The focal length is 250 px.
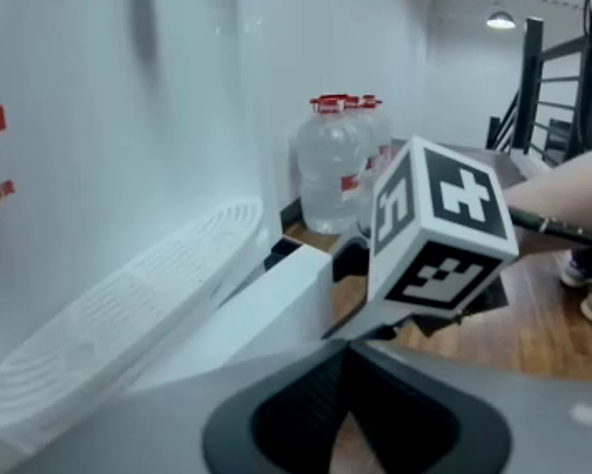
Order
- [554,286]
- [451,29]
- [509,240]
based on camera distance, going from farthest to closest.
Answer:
[451,29] > [554,286] > [509,240]

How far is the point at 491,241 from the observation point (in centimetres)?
9.8

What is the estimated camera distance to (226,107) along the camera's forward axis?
0.607 feet

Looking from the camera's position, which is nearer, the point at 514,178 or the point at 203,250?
the point at 203,250

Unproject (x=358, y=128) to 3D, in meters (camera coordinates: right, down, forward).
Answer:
(0.225, -0.401, 0.850)

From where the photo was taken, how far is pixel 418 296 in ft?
0.425

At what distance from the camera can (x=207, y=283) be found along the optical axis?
0.137 metres

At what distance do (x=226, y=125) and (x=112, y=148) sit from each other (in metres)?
0.091

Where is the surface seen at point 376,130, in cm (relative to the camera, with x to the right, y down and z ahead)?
(35.8, -48.2, 102.6)

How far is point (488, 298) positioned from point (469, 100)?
15.770 feet

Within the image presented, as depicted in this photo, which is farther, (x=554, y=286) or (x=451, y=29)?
(x=451, y=29)

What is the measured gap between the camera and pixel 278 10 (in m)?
0.676

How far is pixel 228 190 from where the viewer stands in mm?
213

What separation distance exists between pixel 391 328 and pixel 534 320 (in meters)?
0.654

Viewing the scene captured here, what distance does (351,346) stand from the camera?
0.340 feet

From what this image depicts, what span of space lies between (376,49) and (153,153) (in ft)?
6.419

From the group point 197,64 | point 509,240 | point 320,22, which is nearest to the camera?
point 509,240

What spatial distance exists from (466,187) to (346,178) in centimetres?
77.8

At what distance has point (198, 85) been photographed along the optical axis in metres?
0.163

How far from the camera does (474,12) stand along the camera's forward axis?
2.700 m

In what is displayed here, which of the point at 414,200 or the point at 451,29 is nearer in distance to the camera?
the point at 414,200

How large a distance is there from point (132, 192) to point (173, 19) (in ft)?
0.394

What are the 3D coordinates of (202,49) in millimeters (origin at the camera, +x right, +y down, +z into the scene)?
(-73, -136, 153)
